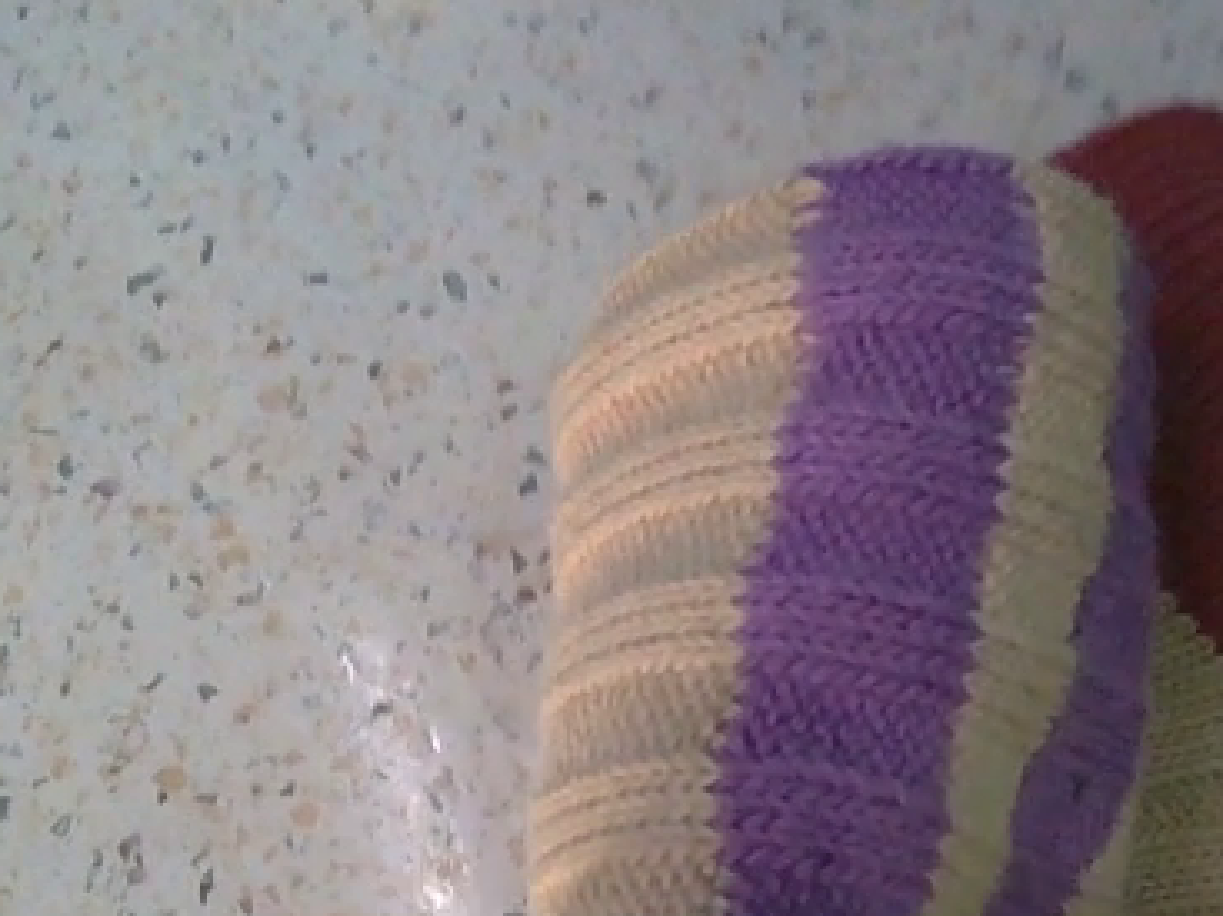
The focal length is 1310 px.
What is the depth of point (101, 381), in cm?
17.2
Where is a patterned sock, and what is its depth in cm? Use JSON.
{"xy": [844, 707], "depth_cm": 7.8}
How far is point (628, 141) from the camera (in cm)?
15.8
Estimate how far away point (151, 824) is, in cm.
15.1
